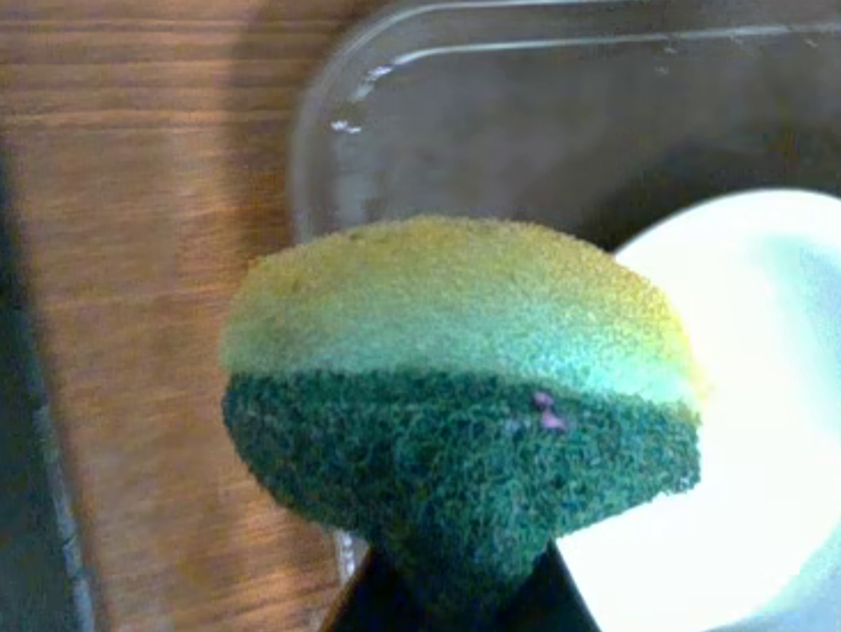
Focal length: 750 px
A gripper closing on the sponge needs an opening of about 44 mm.
Along the camera's viewing axis, the sponge is 74 mm out.
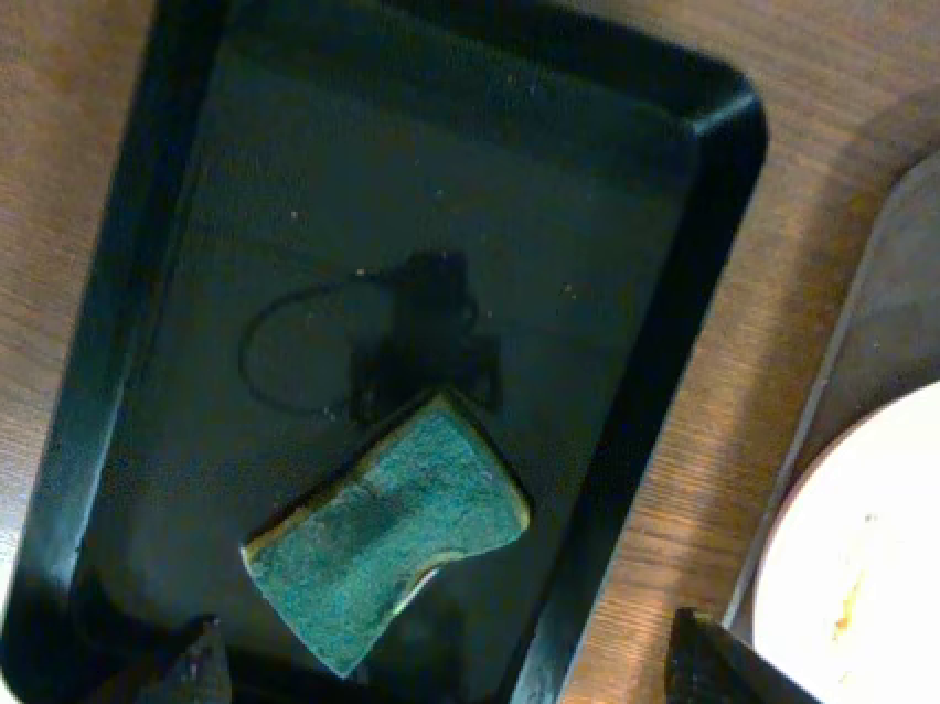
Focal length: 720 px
Along the camera's viewing axis, the sponge is 245 mm out.
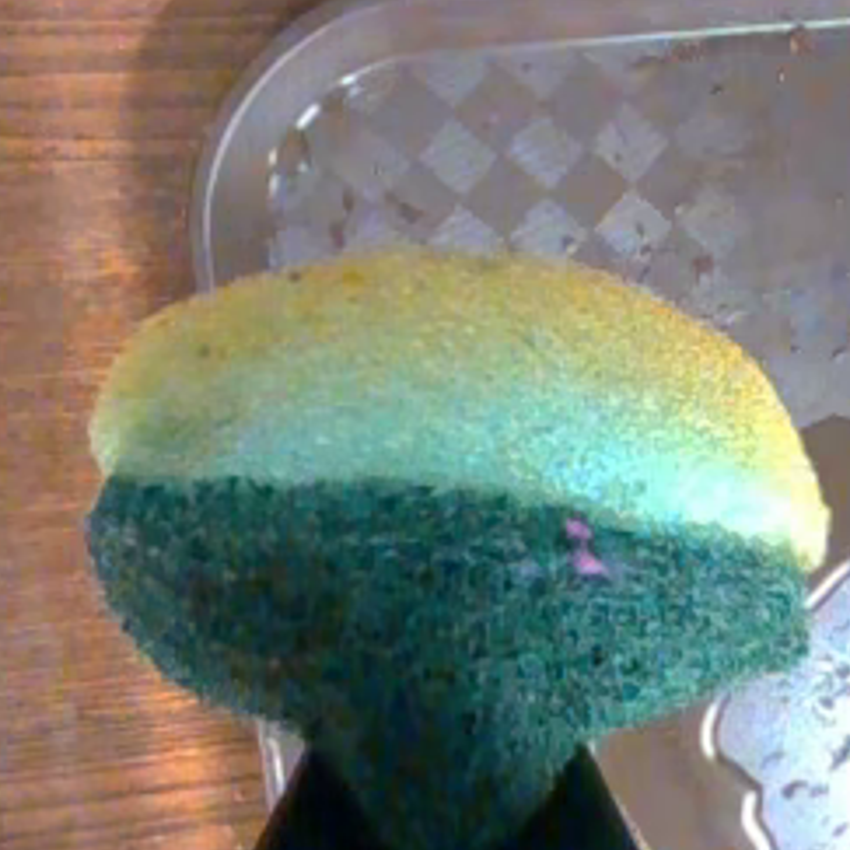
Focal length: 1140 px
Along the camera's viewing axis, the sponge is 74 mm out.
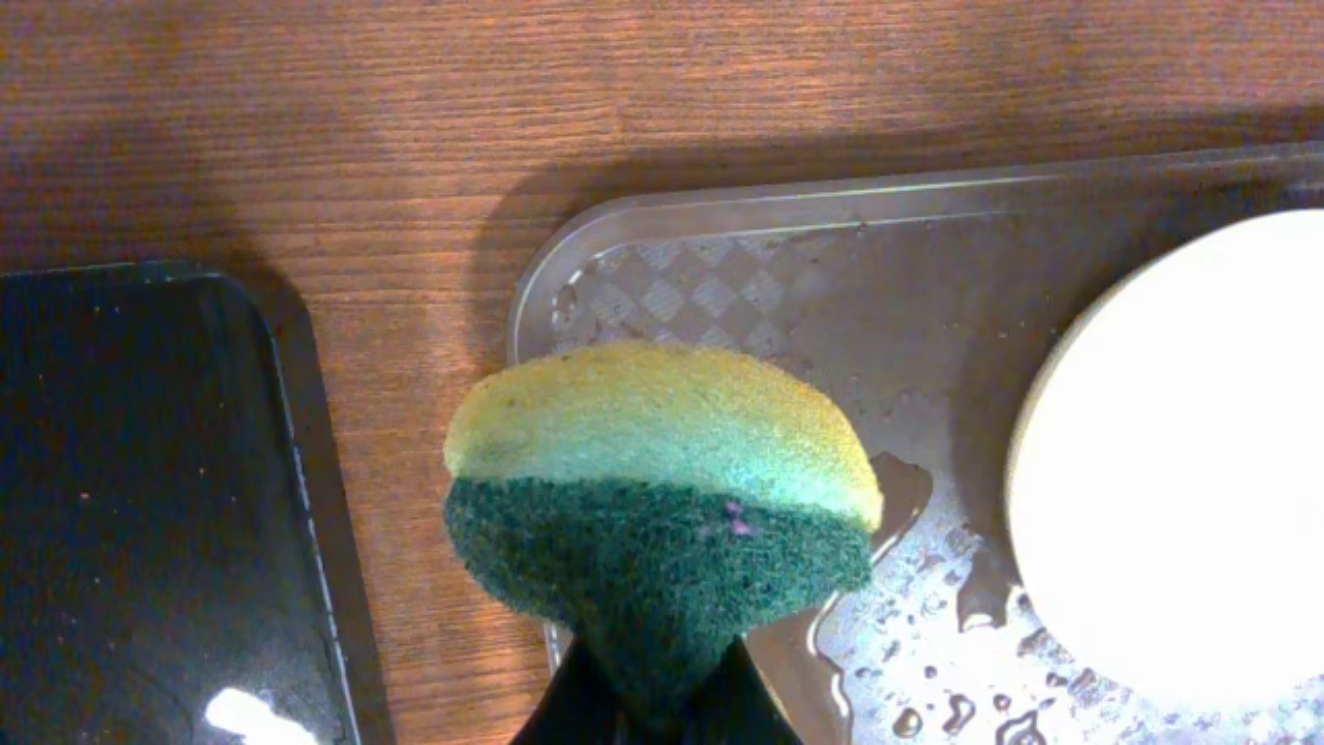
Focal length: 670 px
Along the camera's viewing axis, the sponge is 74 mm out.
